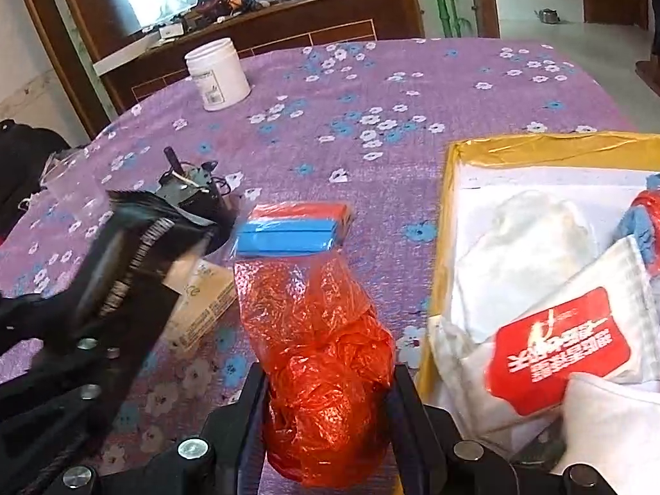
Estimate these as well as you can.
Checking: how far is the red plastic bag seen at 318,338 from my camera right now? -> 11.4 cm
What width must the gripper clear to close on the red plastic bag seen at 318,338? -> 3.7 cm
